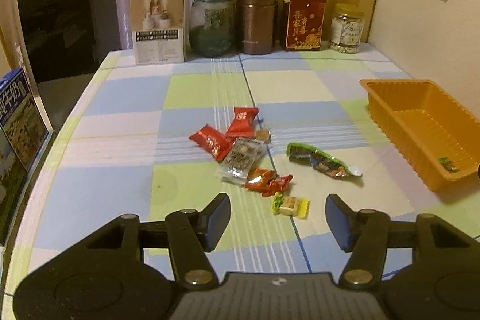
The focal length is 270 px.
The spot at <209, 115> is 0 centimeters above the table.
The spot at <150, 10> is 15 centimeters above the table.
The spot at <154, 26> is 10 centimeters above the table.
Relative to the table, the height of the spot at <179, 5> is 15 centimeters.
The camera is 28 centimeters above the table.
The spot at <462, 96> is 6 centimeters above the table.
